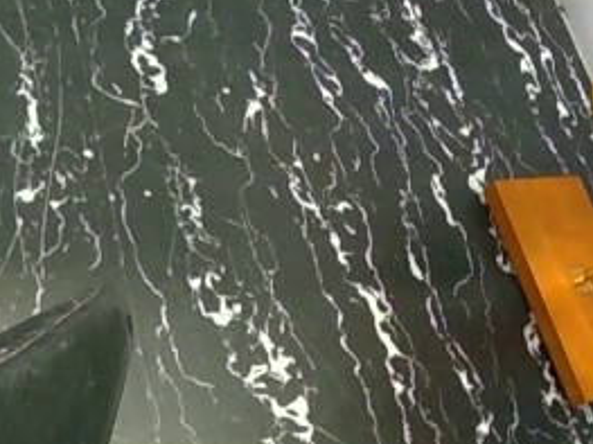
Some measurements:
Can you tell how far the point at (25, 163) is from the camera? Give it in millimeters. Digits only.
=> 608
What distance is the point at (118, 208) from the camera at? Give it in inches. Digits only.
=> 24.6
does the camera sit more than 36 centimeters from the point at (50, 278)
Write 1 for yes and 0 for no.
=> 1
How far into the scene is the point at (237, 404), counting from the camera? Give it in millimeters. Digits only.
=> 596
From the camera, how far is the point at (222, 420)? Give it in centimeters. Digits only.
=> 58.6
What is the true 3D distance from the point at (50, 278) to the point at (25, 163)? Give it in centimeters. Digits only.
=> 8.4
